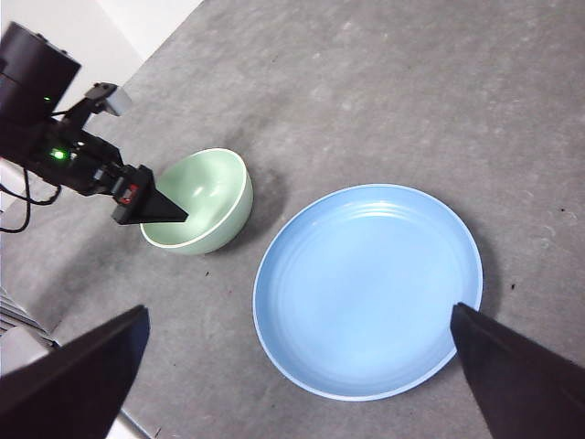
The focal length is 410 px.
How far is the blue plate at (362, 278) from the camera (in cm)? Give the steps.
Physical size ≈ 19.5 cm
Edge pixels: (313, 392), (418, 191)
Size in the image = √((418 - 313)² + (392 - 191)²) = 227 px
Distance = focal length · physical size / size in the image = 410 · 19.5 / 227 = 35.2 cm
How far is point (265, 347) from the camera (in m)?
0.348
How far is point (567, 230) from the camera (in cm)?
33.2
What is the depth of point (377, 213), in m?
0.402
